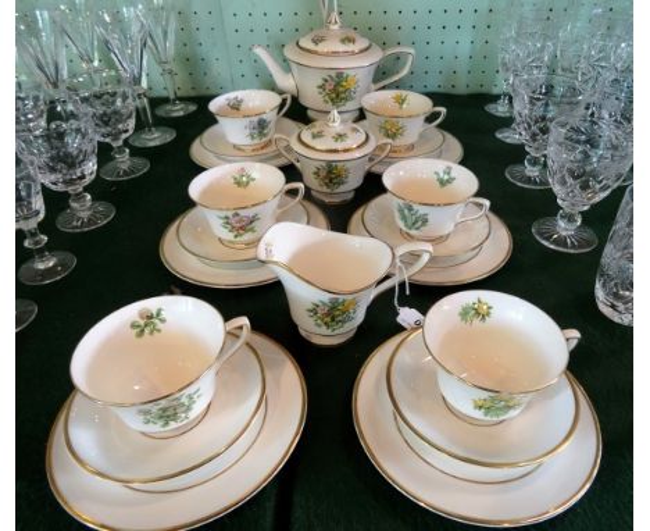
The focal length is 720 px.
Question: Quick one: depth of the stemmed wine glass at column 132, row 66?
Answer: The stemmed wine glass at column 132, row 66 sits about 84.9 centimeters away.

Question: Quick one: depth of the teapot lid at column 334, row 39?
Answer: The teapot lid at column 334, row 39 sits about 79.8 centimeters away.

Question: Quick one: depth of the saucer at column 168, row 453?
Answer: The saucer at column 168, row 453 sits about 48.7 centimeters away.

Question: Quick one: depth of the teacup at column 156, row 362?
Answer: The teacup at column 156, row 362 sits about 53.5 centimeters away.

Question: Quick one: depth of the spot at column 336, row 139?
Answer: The spot at column 336, row 139 sits about 69.1 centimeters away.

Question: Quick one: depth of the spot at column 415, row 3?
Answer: The spot at column 415, row 3 sits about 87.9 centimeters away.

